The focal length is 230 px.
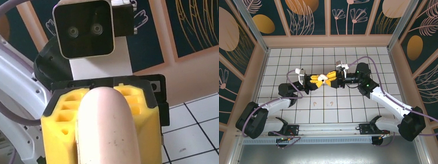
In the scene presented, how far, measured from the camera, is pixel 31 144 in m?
0.41

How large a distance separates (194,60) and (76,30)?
2.045ft

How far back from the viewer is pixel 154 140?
0.393 ft

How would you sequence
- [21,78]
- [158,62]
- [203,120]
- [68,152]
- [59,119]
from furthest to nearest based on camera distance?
[158,62] > [203,120] > [21,78] > [59,119] > [68,152]

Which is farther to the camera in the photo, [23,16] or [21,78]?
[23,16]

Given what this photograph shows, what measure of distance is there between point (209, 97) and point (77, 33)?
1.974 feet

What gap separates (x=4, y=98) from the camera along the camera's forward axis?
390mm

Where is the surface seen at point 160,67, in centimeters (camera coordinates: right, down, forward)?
(15.8, -4.4, 72.5)

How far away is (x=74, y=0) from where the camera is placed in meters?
0.16

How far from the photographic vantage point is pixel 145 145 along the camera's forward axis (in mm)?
115

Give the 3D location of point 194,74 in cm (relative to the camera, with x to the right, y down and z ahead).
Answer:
(26.5, -2.3, 73.7)

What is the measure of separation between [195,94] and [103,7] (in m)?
0.67

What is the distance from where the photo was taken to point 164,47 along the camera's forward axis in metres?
0.70

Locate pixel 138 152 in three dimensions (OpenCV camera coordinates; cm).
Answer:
(1.1, 2.7, 8.7)

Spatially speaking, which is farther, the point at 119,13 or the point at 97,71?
the point at 97,71

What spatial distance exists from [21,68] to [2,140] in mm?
632

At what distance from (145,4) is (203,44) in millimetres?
213

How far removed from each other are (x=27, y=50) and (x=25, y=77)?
386mm

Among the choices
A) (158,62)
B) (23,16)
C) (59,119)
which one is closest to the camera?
(59,119)

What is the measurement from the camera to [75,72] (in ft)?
0.64

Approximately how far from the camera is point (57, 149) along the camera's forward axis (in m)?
0.11

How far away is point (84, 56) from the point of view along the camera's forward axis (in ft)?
0.58

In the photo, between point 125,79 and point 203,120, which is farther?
point 203,120
